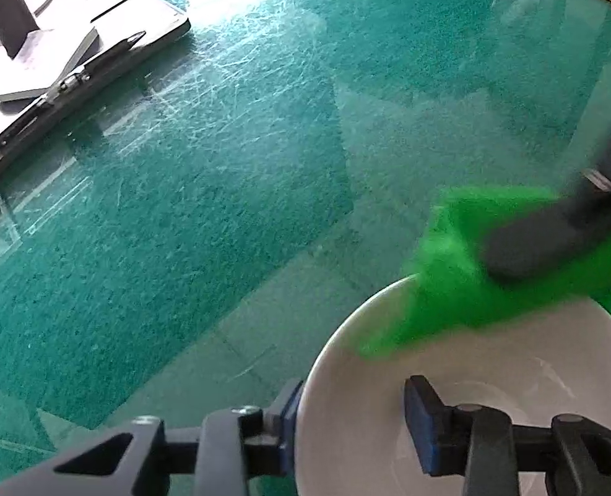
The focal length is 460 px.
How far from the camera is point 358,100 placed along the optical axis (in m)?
0.26

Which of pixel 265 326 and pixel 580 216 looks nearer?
pixel 580 216

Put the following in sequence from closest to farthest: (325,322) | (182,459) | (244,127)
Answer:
1. (182,459)
2. (325,322)
3. (244,127)

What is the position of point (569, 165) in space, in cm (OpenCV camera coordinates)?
(14.3, -4.8, 22.0)

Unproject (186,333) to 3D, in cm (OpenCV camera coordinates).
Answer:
(-5.4, 3.7, 20.0)

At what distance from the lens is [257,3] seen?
0.34 metres

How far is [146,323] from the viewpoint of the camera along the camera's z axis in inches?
8.06

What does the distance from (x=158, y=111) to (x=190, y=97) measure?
2.3 centimetres

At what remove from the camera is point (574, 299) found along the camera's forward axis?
0.395 feet

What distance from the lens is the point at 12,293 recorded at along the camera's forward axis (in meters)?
0.23

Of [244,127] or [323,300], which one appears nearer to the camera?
[323,300]

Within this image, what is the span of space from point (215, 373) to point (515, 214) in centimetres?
13.6

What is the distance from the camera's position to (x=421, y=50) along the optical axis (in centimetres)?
28.0

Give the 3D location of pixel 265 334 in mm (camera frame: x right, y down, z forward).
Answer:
(-17, 37, 195)

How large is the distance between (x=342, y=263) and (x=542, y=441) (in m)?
0.13

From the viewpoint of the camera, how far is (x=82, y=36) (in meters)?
0.31

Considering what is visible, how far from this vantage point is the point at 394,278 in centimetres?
20.0

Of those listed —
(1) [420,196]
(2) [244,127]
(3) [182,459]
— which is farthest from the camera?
(2) [244,127]

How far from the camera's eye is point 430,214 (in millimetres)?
214

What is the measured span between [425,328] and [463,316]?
12 millimetres

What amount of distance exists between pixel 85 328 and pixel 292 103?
170mm

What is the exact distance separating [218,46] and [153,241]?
6.46 inches

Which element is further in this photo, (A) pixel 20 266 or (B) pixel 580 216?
(A) pixel 20 266
